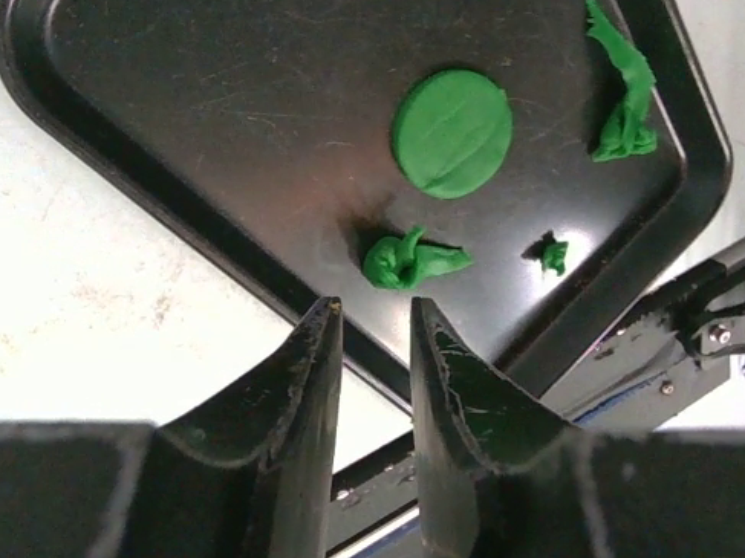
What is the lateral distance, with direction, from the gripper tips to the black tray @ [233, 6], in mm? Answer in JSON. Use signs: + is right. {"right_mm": -56}
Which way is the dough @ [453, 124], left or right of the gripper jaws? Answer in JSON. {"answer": "right"}
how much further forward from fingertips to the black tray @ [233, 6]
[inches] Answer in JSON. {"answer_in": 5.8}
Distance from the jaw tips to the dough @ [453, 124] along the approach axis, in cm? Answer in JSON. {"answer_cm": 15.8}
